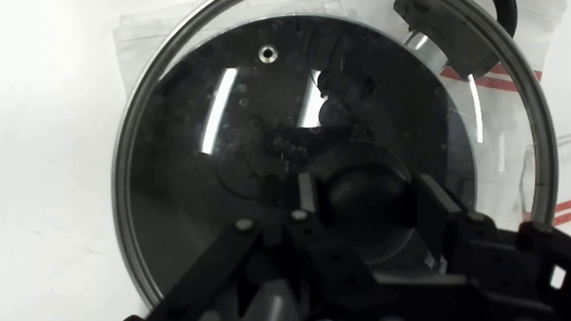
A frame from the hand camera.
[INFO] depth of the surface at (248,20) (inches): 8.1
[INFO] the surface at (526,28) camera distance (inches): 13.8
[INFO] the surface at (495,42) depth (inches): 8.2
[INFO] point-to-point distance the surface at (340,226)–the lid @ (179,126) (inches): 4.4
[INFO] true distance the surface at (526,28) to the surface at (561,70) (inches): 2.4
